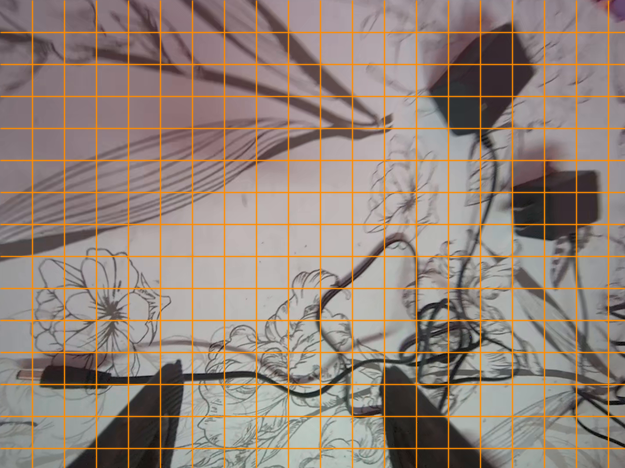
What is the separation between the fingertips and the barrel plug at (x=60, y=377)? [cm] 10.3 centimetres
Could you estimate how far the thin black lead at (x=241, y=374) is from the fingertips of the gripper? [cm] 7.3 centimetres
